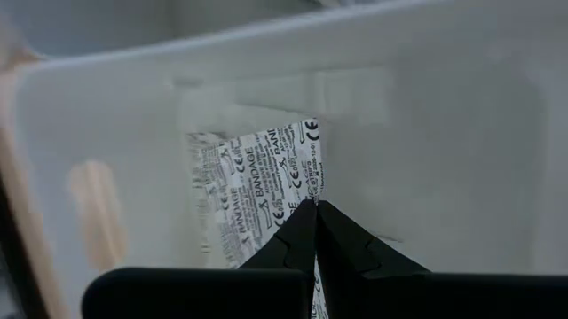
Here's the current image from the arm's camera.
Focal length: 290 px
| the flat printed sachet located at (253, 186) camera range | 13.1 cm. |
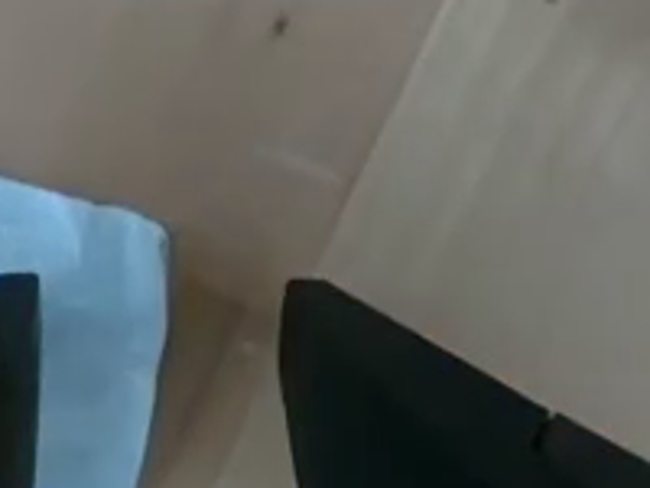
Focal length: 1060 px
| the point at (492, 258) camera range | 11.7 cm. |
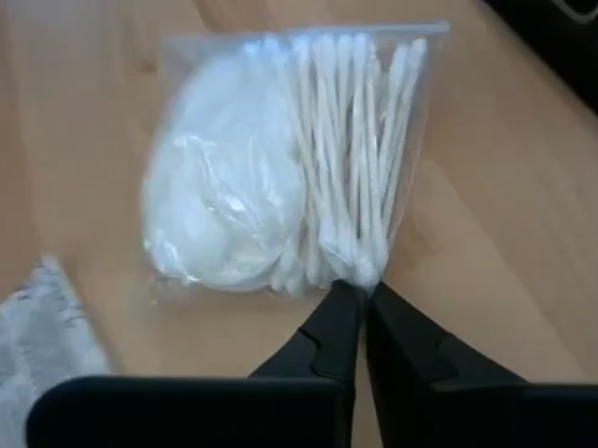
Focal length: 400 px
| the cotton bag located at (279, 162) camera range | 11.8 cm. |
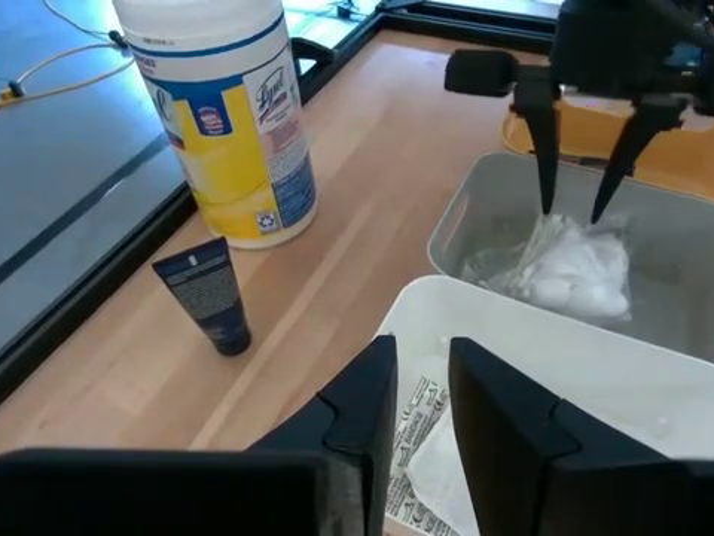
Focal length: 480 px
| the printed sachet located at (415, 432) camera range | 30.4 cm. |
